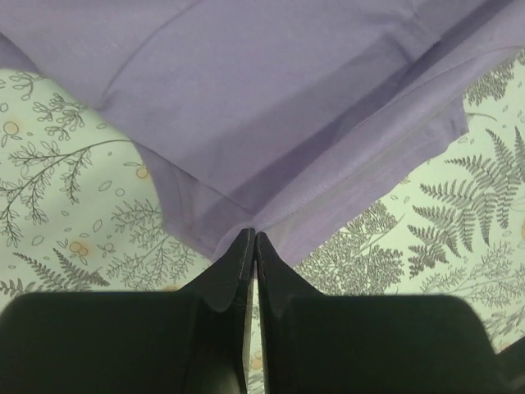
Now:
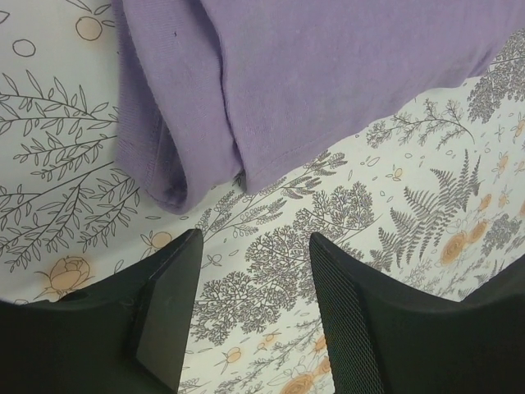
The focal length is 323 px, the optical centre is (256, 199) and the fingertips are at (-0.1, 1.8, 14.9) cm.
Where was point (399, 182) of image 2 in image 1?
[410, 183]
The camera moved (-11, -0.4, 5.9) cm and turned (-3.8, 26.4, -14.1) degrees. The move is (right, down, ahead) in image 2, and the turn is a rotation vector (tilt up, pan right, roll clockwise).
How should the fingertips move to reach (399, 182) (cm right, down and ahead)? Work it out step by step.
Same point in image 1: (410, 183)
Lens distortion: small
With the camera's turn undone = (410, 183) rotated by (3.8, -26.4, 14.1) degrees = (254, 181)
Disparity in x = 254 - 399 = -145 px
Pixels from centre = 254 - 256 = -2 px
Depth = (focal length * move right - pixels from centre * move ahead) / disparity = (323 * (-11) - (-2) * 5.9) / (-145) = (-3553 - (-11.8)) / (-145) = -3541.2 / (-145) = 24.4 cm
Right of the camera: about 11.0 cm
Down from the camera: about -1.3 cm
Offset = (right, down, depth) - fingertips = (11.0, -1.3, 24.4) - (-0.1, 1.8, 14.9) = (11.1, -3.1, 9.5) cm
Between the fingers? no
